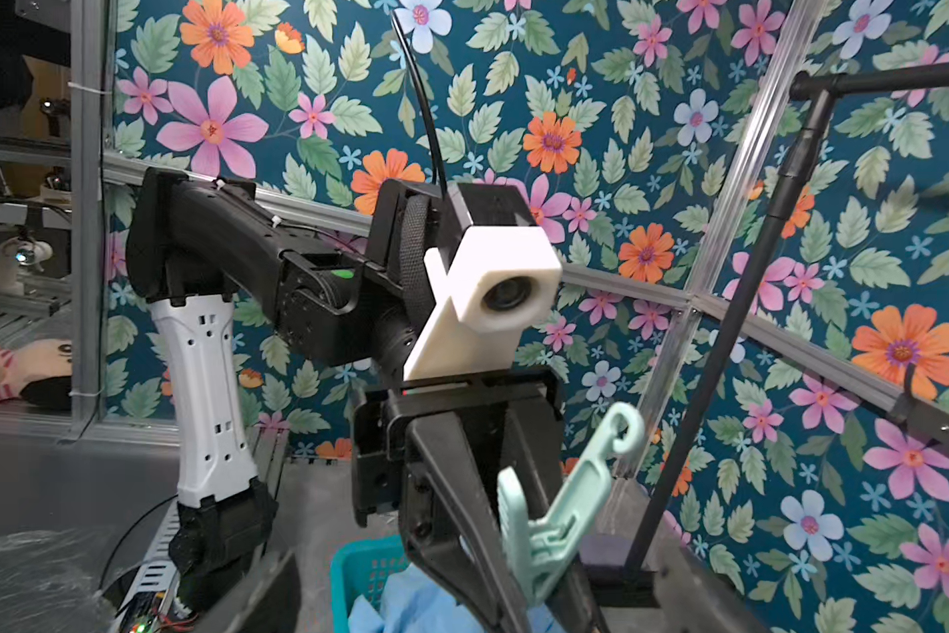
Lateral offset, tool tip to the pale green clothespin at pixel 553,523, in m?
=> 0.027 m right, more or less.
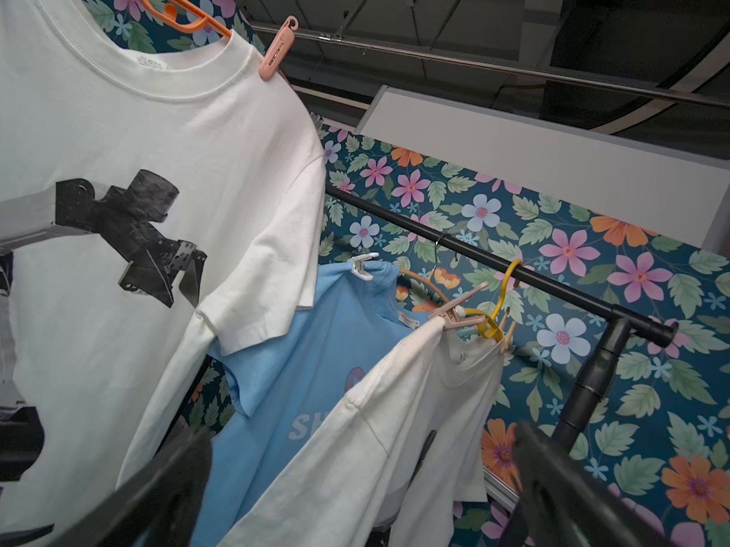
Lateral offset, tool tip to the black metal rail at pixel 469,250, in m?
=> 0.166 m right, more or less.
